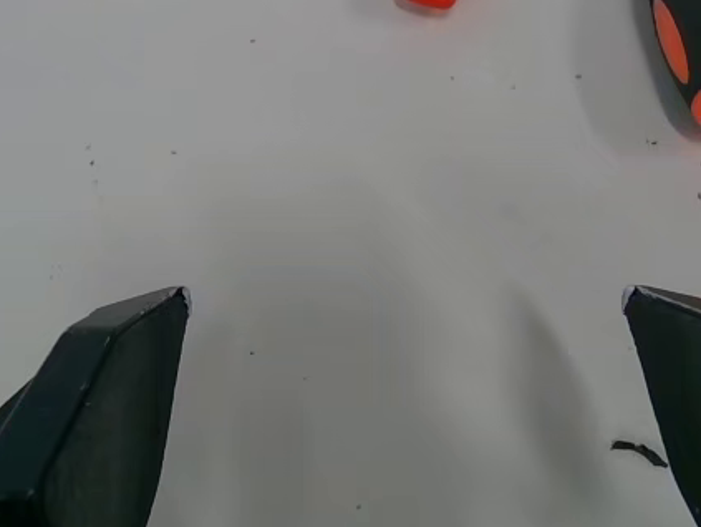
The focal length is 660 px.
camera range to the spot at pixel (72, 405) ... 0.07 m.
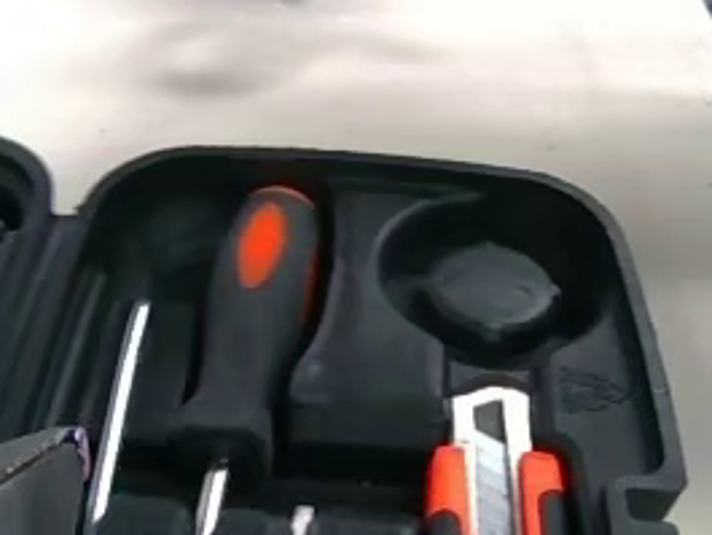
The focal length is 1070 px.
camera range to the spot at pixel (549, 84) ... 0.37 m.
